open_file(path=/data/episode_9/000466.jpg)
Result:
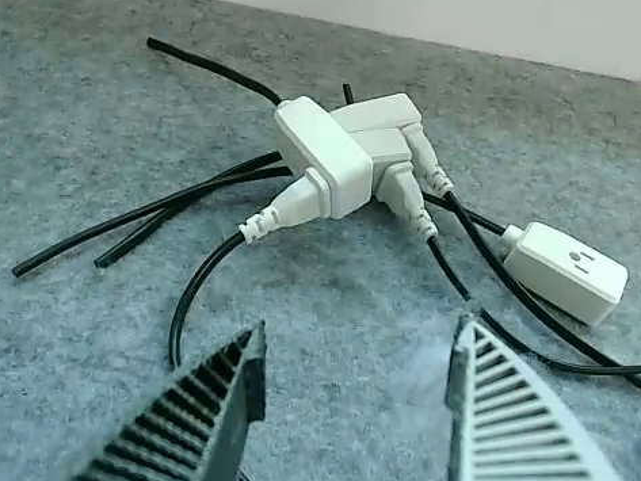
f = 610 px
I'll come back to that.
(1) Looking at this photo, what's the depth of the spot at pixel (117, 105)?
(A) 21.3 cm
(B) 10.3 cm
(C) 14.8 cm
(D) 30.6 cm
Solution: D
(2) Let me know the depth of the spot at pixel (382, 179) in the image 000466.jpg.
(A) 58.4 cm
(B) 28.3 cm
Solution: B
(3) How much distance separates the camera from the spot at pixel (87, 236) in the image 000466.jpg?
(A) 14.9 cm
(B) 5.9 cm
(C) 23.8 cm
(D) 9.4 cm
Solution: C
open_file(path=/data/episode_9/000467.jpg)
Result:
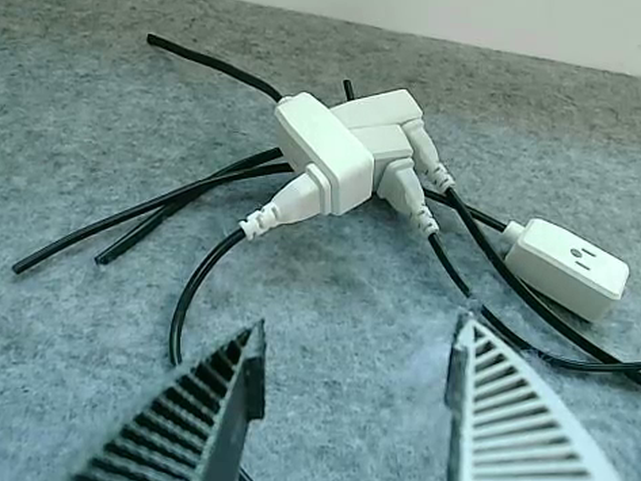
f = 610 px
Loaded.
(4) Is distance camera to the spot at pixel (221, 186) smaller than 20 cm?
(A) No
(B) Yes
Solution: A
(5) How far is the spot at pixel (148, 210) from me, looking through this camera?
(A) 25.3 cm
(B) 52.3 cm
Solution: A
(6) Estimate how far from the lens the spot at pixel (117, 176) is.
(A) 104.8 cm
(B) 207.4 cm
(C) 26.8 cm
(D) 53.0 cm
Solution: C
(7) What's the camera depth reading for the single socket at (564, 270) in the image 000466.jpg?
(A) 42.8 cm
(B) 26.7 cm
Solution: B
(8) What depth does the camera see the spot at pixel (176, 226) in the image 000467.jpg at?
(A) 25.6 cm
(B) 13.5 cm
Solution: A
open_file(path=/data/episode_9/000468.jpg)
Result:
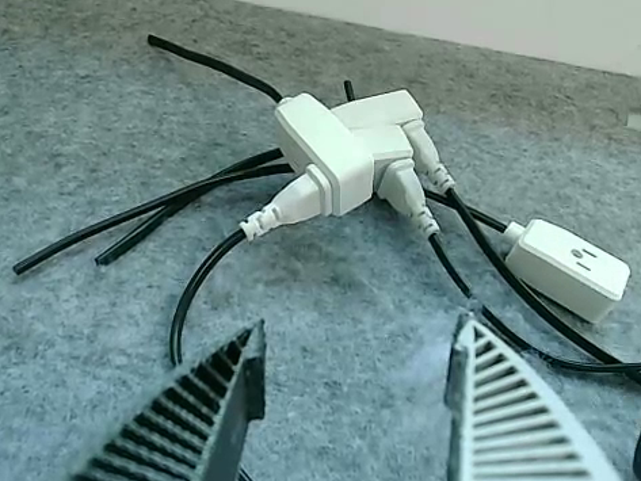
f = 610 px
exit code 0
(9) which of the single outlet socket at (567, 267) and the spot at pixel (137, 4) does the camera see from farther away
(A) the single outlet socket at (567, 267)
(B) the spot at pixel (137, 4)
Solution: B
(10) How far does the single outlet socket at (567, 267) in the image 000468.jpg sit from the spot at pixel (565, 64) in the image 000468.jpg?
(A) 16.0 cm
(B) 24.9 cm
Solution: B
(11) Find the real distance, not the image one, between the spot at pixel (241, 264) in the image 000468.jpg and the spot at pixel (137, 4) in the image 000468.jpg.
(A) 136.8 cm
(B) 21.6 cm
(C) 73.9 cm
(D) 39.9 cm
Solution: B
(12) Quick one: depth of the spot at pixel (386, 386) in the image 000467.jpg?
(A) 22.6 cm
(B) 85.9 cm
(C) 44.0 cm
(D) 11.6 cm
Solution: A
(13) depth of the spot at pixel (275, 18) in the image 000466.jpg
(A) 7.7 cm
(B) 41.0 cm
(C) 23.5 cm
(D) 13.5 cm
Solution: B
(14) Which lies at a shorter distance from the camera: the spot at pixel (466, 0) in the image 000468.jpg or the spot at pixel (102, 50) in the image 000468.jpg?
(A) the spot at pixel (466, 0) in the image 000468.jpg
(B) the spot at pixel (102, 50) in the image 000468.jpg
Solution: B
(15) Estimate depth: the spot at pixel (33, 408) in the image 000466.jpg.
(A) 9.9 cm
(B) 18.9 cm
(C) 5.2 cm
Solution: B
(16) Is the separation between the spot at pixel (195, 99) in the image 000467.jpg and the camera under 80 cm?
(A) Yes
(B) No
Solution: A
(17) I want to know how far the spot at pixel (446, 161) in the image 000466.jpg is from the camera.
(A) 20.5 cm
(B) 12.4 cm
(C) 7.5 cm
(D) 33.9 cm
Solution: D
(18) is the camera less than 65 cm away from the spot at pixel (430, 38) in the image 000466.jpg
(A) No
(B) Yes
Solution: B
